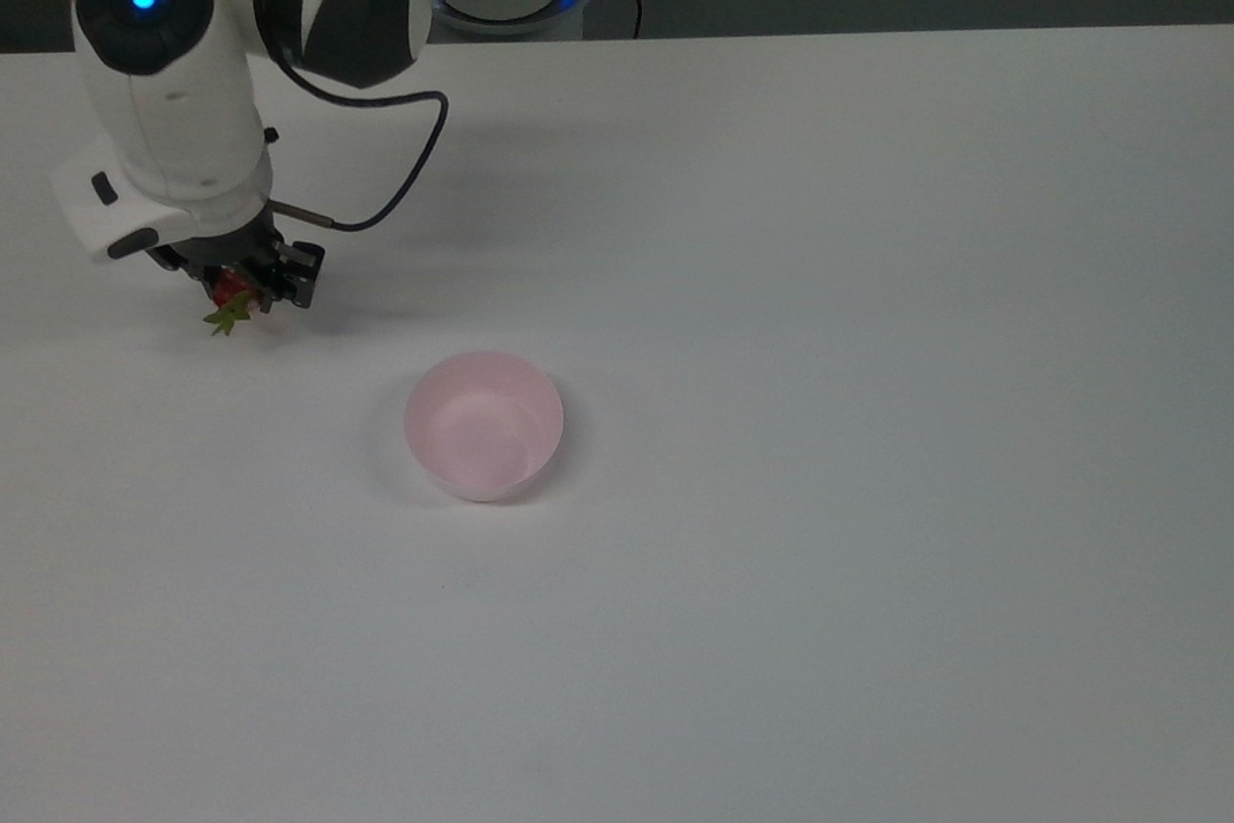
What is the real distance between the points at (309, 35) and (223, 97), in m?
0.07
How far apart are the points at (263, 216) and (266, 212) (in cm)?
0.3
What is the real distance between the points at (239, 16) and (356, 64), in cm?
6.8
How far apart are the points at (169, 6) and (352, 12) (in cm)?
10.4
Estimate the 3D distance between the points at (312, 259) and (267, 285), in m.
0.06
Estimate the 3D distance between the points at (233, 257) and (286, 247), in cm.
5.1
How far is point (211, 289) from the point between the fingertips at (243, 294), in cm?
2.9
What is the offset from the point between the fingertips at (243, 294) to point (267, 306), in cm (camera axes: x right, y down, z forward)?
2.3, 1.2, -1.5
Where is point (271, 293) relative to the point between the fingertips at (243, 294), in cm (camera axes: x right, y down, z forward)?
3.4, 0.6, -4.3
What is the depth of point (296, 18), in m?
0.67
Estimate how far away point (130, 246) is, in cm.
73.2
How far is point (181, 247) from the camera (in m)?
0.79
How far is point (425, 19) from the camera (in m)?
0.70
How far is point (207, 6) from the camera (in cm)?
60.6
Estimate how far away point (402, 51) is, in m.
0.69
